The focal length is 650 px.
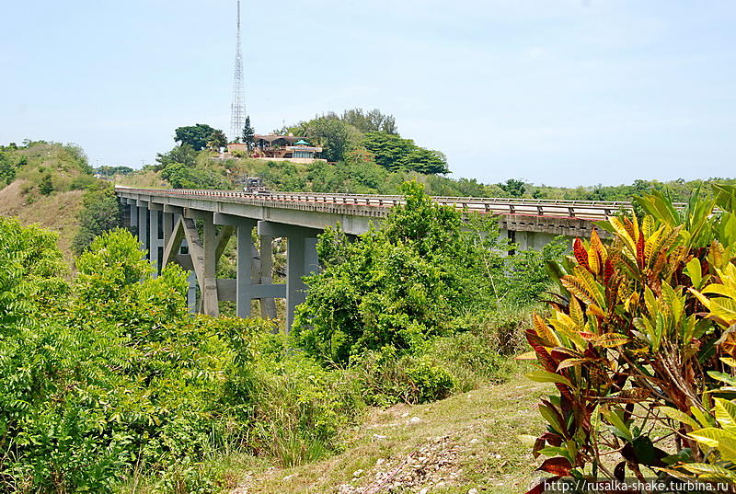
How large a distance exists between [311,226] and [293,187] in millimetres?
48787

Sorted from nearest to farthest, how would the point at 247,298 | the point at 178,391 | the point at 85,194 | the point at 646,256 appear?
1. the point at 646,256
2. the point at 178,391
3. the point at 247,298
4. the point at 85,194

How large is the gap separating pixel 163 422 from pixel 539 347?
697 centimetres

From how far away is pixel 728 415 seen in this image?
161cm

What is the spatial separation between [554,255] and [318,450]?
712 cm

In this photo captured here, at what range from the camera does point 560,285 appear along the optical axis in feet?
8.17

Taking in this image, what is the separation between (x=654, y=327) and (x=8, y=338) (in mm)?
7302

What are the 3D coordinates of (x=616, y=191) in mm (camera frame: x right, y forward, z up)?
(13803, 36219, 3062)

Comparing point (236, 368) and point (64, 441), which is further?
point (236, 368)

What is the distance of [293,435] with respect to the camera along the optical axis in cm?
741

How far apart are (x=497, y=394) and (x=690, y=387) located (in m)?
6.45

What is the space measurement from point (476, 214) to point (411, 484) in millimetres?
10922

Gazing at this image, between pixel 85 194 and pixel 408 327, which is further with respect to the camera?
pixel 85 194

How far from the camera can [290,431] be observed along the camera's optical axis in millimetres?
7402

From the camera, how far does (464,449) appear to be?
561 centimetres

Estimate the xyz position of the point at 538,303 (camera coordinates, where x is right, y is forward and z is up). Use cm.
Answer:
(334, 1279, -110)

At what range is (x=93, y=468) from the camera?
6.71 m

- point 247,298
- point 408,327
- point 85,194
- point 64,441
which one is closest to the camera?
point 64,441

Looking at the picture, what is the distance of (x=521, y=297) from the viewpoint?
1343 centimetres

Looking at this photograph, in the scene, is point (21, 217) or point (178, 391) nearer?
point (178, 391)

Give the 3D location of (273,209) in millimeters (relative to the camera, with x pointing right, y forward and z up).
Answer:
(-4592, 31797, 1837)

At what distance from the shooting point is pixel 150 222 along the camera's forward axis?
58.5m

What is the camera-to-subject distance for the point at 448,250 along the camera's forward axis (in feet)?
49.2
